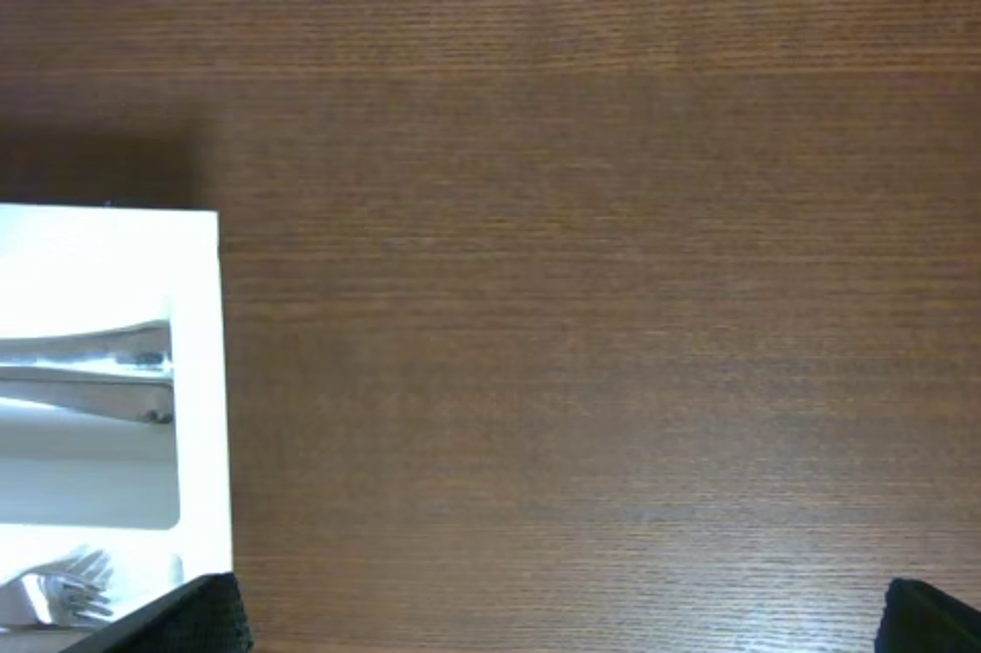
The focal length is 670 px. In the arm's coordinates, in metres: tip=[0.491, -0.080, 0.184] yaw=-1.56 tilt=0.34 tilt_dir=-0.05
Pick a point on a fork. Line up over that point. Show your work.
Fork: pixel (39, 600)
Spot straight below the gripper: (548, 405)
Error right in the image ~ -0.223 m
Error up in the image ~ -0.087 m
Image right, in the arm's axes = (cos(yaw), sin(yaw)) = (cos(-1.56), sin(-1.56)) = (0.011, -1.000)
Image up, in the arm's axes = (-sin(yaw), cos(yaw)) = (1.000, 0.011)
Move = error right * image right + error up * image up = -0.223 * (0.011, -1.000) + (-0.087) * (1.000, 0.011) = (-0.089, 0.222) m
New position = tip + move = (0.491, -0.080) + (-0.089, 0.222) = (0.402, 0.142) m
Length of the move = sqrt((-0.089)**2 + 0.222**2) = 0.239 m
Lined up to begin with (within 0.02 m)? 0.239 >= 0.02, so no
